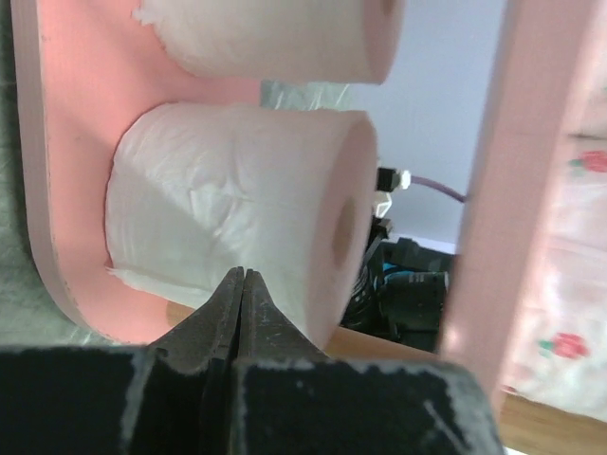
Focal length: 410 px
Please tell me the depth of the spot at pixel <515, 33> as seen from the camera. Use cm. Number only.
8.7
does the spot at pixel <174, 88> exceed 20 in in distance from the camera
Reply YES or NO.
NO
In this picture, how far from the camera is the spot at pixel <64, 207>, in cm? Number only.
16.3
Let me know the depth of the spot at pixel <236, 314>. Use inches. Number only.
3.8
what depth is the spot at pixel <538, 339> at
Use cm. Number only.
13.7
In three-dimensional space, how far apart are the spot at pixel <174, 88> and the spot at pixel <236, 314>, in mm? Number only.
160
